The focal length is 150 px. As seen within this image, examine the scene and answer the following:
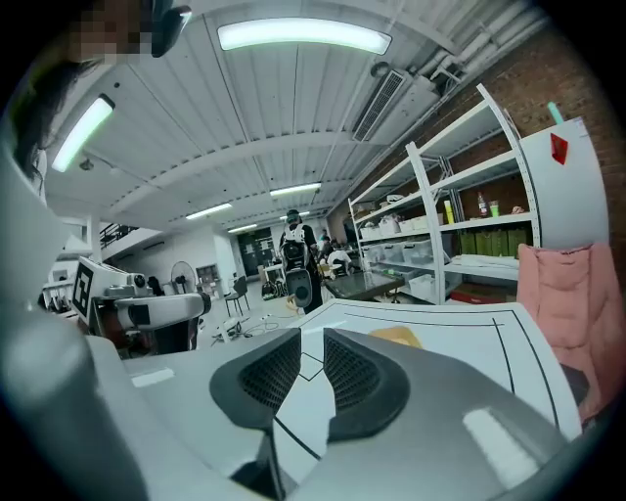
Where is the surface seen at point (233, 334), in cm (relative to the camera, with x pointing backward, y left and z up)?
(-186.7, 117.8, -119.0)

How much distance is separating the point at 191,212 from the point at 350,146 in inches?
181.98

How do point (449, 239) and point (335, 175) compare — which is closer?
point (449, 239)

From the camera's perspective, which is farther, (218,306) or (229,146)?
(218,306)

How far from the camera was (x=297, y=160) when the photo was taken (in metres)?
2.798

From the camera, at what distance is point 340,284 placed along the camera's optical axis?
1461mm

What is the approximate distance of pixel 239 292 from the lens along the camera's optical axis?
2731 mm

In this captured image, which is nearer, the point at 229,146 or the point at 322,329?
the point at 322,329

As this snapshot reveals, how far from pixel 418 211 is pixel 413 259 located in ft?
3.268

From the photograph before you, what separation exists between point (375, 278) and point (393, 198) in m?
1.412

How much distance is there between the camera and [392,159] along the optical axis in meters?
2.406

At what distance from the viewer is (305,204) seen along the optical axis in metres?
5.075

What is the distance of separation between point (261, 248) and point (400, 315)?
535.3 centimetres

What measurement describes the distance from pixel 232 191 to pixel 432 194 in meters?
4.029

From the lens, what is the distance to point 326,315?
610 mm

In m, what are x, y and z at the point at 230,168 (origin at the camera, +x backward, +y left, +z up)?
(-2.406, 1.600, 1.642)

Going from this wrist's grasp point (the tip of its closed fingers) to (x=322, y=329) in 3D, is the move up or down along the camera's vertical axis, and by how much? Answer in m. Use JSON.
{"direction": "down", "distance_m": 0.225}

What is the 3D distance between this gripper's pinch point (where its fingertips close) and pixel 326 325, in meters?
0.481

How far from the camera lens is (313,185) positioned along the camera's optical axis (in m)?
3.306

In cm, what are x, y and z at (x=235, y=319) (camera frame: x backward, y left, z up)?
(-208.5, 124.3, -105.3)

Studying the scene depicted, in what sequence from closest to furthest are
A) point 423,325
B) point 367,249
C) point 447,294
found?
point 423,325 → point 447,294 → point 367,249

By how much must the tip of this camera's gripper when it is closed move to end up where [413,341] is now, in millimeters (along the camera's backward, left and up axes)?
(-181, -251, -163)

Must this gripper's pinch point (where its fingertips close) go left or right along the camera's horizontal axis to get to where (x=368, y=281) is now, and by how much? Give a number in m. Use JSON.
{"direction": "right", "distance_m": 0.536}

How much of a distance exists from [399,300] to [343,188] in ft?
13.006

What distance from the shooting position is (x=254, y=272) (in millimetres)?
5162

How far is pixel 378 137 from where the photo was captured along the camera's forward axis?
1.915 m

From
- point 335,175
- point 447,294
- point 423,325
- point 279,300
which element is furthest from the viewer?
point 335,175
